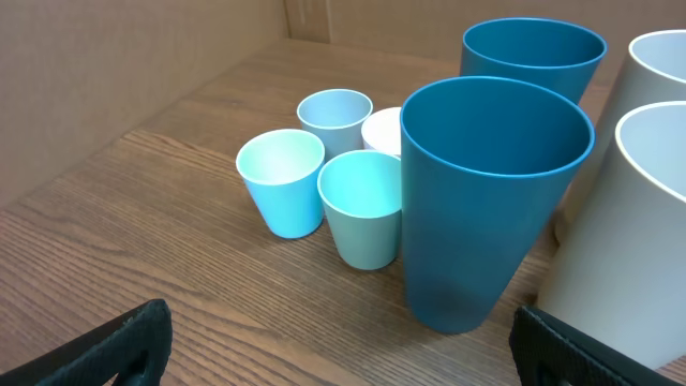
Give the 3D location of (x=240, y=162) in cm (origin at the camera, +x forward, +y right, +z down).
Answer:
(30.2, -9.0, -2.8)

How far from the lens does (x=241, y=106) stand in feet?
1.767

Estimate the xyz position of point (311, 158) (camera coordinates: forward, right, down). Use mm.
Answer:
(328, -31, -34)

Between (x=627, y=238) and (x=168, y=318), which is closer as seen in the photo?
(x=168, y=318)

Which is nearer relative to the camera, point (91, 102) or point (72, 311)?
point (72, 311)

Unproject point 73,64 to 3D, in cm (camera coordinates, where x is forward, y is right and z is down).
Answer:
(42.5, -33.5, -16.0)

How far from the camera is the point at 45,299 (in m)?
0.309

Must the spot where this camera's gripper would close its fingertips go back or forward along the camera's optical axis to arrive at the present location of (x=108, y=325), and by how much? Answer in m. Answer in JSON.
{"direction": "back", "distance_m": 0.020}

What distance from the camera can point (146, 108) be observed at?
52.5 centimetres

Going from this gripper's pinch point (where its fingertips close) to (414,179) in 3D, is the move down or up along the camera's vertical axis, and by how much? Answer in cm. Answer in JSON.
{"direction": "up", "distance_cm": 4.1}

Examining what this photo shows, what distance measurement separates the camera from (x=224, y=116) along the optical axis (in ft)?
1.706

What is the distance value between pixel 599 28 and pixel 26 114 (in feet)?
2.425

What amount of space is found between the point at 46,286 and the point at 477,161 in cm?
39.0

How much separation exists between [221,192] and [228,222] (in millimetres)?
51

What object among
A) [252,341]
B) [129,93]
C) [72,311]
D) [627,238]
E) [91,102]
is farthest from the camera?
[129,93]

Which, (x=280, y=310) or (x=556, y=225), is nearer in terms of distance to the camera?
(x=280, y=310)

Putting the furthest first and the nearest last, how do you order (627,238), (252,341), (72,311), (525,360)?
(72,311)
(252,341)
(627,238)
(525,360)

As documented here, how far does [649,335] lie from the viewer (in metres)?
0.172

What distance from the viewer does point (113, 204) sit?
394mm

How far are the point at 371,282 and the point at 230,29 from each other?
1.768 ft

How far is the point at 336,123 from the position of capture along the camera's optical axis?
394 mm

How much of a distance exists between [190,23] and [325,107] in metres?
0.327

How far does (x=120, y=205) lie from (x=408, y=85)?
1.419ft

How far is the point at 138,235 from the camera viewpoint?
357mm

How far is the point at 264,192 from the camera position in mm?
287

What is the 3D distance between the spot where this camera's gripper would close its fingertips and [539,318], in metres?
0.050

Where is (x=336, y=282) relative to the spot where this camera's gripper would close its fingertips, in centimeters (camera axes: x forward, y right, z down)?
(20.7, -0.7, 4.3)
